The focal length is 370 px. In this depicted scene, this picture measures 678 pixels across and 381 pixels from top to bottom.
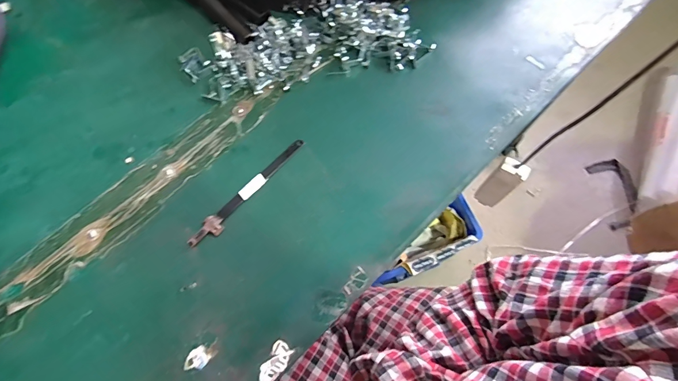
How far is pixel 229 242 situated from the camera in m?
0.42

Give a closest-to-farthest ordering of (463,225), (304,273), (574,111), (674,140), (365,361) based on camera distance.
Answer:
(365,361) < (304,273) < (463,225) < (674,140) < (574,111)

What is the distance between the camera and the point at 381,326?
49.3 centimetres

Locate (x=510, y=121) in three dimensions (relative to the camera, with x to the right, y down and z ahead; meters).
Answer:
(0.215, -0.086, 0.461)

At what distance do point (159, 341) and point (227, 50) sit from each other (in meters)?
0.36

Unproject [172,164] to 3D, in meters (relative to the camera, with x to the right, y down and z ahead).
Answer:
(-0.204, -0.031, 0.452)

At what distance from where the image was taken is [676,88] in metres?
1.20

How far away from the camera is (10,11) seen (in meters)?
0.55

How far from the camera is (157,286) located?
0.41 metres

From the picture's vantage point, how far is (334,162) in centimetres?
45.2

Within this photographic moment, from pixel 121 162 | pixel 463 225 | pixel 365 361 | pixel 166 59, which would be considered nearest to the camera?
pixel 365 361

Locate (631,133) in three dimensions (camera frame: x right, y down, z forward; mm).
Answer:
(937, -183, 1178)

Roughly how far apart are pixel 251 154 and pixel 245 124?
46 mm

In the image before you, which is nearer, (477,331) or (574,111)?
(477,331)

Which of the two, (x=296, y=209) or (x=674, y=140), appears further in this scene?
(x=674, y=140)

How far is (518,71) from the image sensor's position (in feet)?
1.59

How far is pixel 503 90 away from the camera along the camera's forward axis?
1.577ft

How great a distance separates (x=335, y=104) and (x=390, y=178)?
4.73 inches

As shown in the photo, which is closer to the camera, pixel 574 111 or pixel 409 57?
pixel 409 57

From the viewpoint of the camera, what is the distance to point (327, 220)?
0.43 metres

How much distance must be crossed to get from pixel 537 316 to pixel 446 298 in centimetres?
14.0

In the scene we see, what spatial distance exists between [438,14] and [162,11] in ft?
1.30

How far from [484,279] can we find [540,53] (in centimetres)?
31.7
